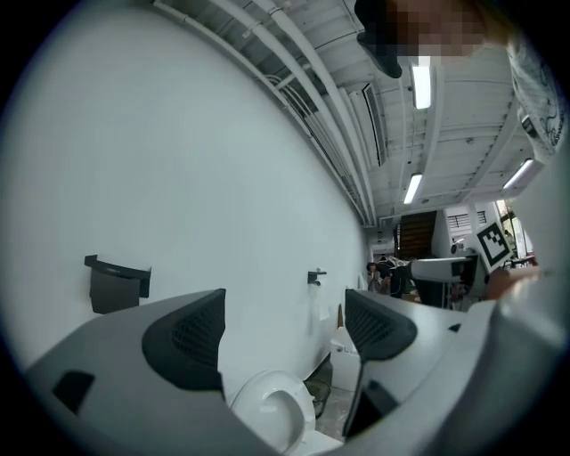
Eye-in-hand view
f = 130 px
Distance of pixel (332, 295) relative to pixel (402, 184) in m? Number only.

2.78

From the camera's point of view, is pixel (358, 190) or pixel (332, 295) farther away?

pixel (358, 190)

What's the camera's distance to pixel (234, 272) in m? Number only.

0.55

